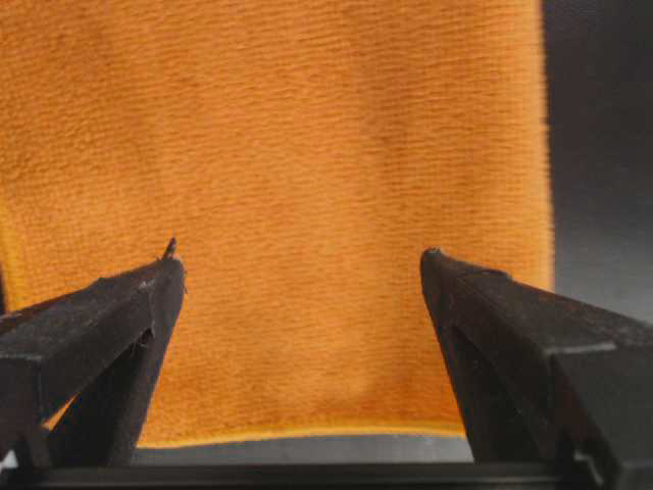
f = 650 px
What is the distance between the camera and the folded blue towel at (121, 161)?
Folded blue towel not visible
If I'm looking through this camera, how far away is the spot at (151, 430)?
Around 213 millimeters
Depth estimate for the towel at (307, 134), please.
Around 186 millimeters
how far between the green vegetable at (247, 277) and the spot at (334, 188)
Not in frame
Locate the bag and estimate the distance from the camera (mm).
Can't see any bag
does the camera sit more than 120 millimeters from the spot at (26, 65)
Yes
